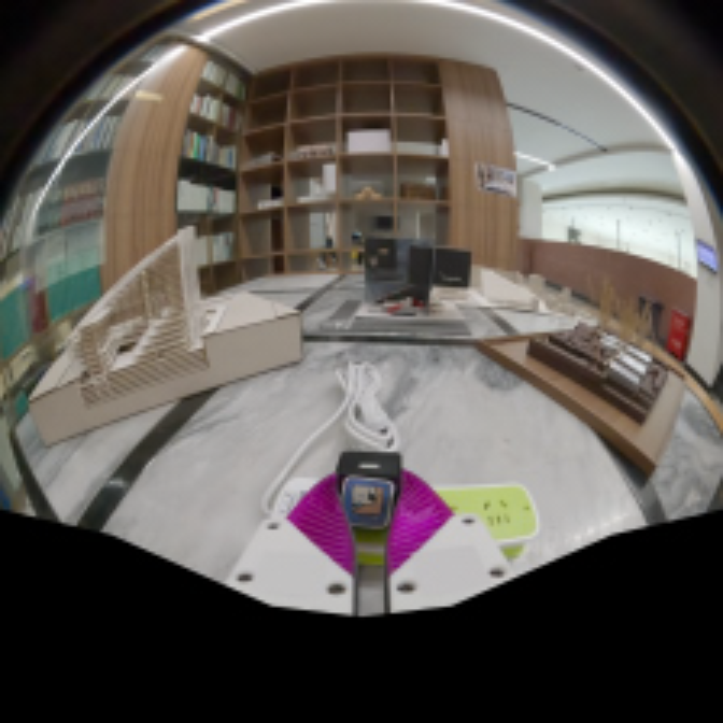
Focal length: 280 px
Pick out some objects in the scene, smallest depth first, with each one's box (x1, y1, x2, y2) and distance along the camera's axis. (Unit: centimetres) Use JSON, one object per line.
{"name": "green power strip", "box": [355, 484, 539, 565], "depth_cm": 16.9}
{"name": "white cable", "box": [261, 362, 400, 516], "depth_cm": 26.7}
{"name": "black box", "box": [433, 249, 471, 287], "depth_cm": 65.2}
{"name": "black box", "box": [365, 239, 433, 303], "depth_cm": 80.9}
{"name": "white box", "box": [345, 129, 391, 152], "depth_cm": 226.2}

